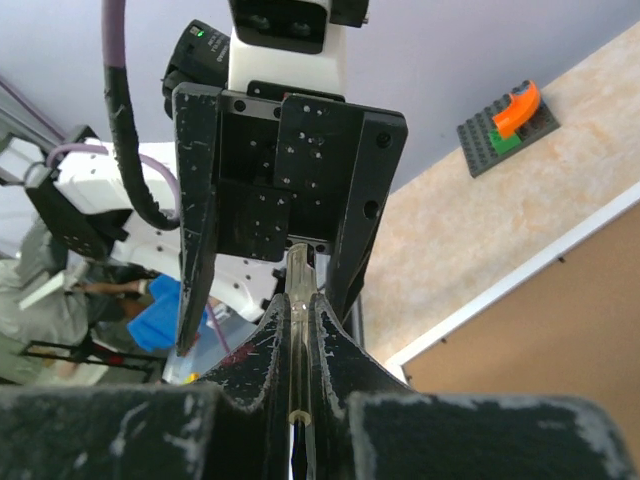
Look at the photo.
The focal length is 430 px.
Q1. Not the pixel distance, the real one: how far is the spot at pixel 43,96 from the spot at pixel 72,152?
A1. The segment joining the spot at pixel 43,96 and the spot at pixel 72,152 has a length of 380 millimeters.

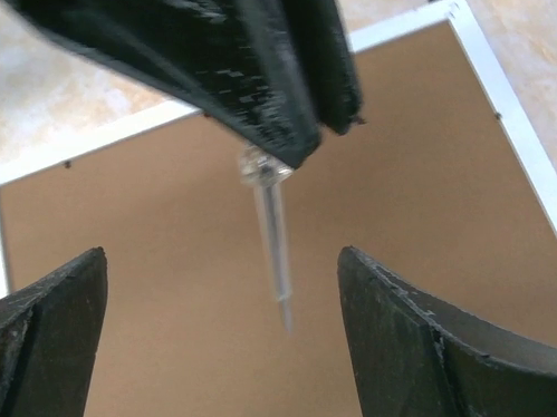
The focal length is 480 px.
Q2. Not the pixel distance, the real one: how far is the spot at pixel 245,388 from the spot at pixel 418,97?
A2. The segment joining the spot at pixel 245,388 and the spot at pixel 418,97 has a length of 258 millimeters.

